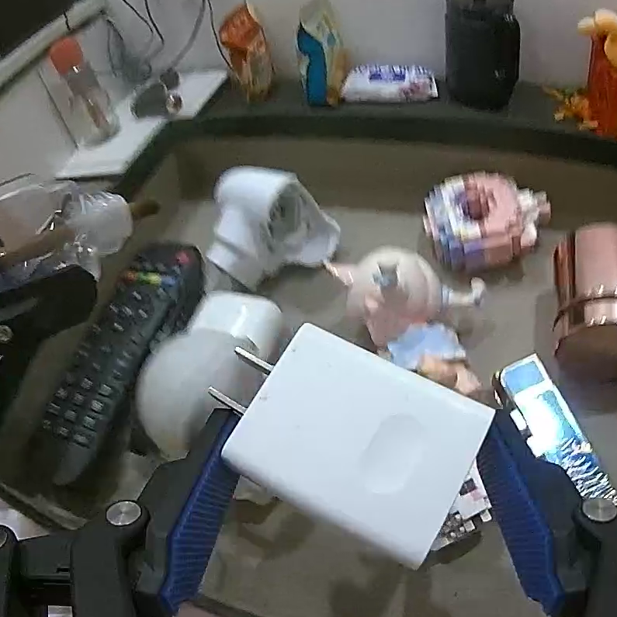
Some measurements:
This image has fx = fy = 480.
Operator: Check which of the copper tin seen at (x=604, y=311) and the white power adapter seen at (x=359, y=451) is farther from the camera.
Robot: the copper tin
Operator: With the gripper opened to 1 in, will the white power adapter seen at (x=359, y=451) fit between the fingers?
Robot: nope
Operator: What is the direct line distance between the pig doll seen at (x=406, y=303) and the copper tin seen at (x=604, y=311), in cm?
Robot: around 7.7 cm
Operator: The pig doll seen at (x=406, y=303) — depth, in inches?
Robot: around 7.3 in
